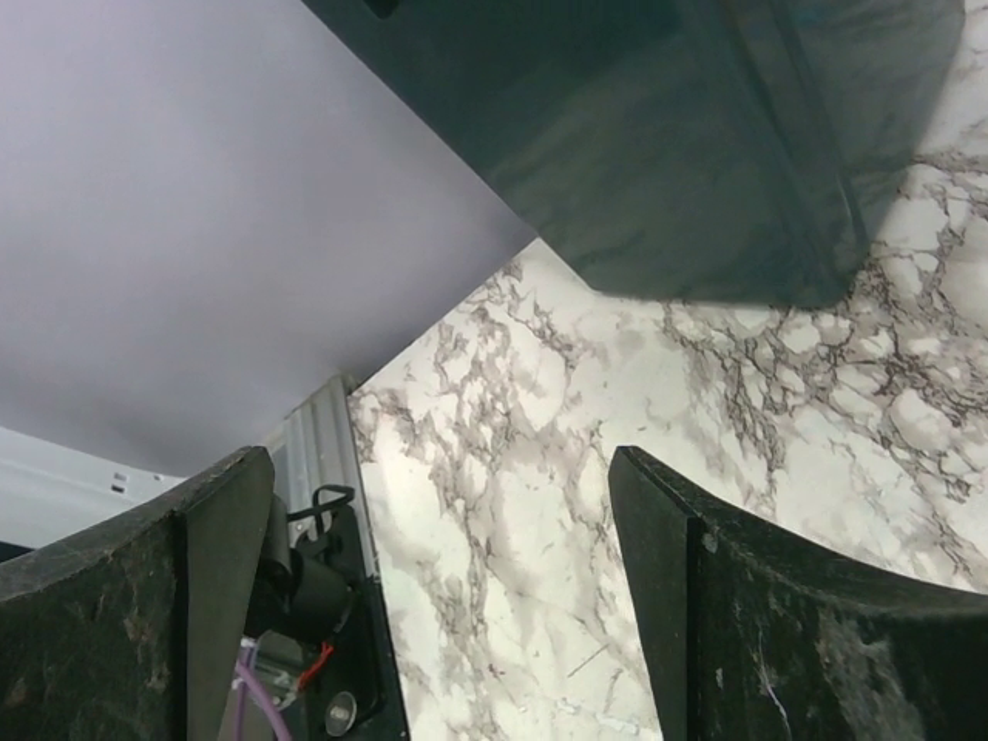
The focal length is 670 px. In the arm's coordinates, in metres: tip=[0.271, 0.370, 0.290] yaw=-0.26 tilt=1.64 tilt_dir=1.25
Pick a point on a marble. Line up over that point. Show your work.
Marble: pixel (897, 417)
Where the gripper would land: below the picture
Gap right in the picture ≈ 0.106 m
Gap up in the picture ≈ 0.143 m
Picture right, in the arm's axes = (cos(yaw), sin(yaw)) = (cos(-0.26), sin(-0.26)) = (0.966, -0.257)
Picture up, in the arm's axes = (-sin(yaw), cos(yaw)) = (0.257, 0.966)
Move = gap right × picture right + gap up × picture up = 0.106 × (0.966, -0.257) + 0.143 × (0.257, 0.966) = (0.139, 0.111) m
New position = tip + move = (0.271, 0.370) + (0.139, 0.111) = (0.410, 0.481) m
Length of the move = √(0.139² + 0.111²) = 0.178 m
Already lined up (within 0.02 m)? 0.178 ≥ 0.02, so no
